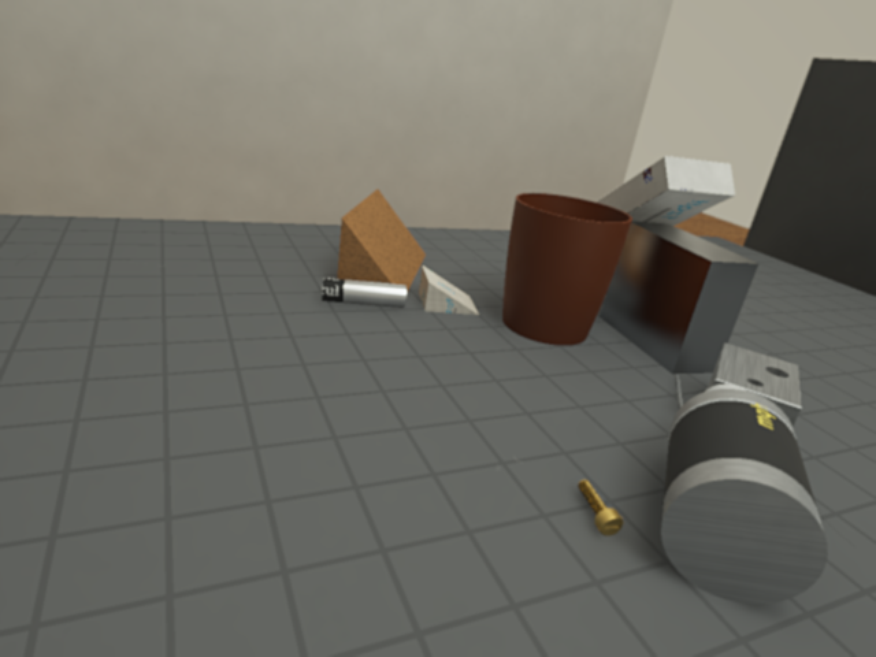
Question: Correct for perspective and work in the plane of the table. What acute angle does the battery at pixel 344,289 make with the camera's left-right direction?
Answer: 7°

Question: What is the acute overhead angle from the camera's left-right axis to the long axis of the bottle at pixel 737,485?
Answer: 67°

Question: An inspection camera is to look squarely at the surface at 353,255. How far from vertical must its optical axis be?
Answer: 90°

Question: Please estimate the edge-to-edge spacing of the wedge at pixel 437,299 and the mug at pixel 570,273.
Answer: 2 cm

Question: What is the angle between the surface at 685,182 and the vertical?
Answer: 35°

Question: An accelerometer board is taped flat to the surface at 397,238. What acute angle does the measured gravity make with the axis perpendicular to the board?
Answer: 46°

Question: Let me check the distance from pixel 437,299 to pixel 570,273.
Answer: 11 cm

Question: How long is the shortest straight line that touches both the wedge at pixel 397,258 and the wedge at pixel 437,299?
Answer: 1 cm

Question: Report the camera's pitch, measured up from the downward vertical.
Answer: 66°

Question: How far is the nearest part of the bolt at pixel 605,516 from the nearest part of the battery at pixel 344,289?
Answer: 22 cm

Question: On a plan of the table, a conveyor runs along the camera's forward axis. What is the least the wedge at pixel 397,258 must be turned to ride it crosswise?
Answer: 83°

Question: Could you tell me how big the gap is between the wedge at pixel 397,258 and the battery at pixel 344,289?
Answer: 1 cm

